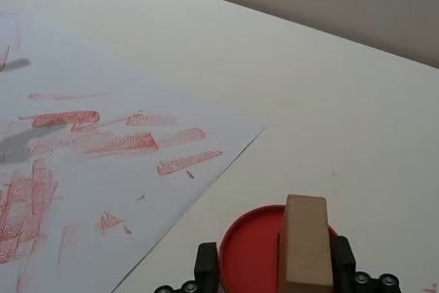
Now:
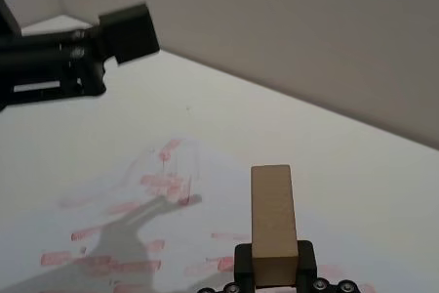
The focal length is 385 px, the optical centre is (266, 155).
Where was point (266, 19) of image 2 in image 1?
out of view
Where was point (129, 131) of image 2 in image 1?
out of view
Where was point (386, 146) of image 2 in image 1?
[235, 17]
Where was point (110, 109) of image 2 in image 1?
out of view
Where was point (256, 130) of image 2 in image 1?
[94, 3]
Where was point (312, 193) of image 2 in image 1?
[150, 57]
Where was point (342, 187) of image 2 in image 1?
[184, 50]
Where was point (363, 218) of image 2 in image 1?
[201, 75]
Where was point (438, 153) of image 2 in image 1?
[285, 22]
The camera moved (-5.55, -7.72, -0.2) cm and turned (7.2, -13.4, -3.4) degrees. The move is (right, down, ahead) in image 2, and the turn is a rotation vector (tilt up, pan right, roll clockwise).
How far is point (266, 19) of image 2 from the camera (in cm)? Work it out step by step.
Same point in image 1: out of view, so can't triangulate
Depth by eye: about 45.7 cm
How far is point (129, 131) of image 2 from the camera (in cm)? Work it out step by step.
Same point in image 1: out of view, so can't triangulate
Depth by eye: about 41.9 cm
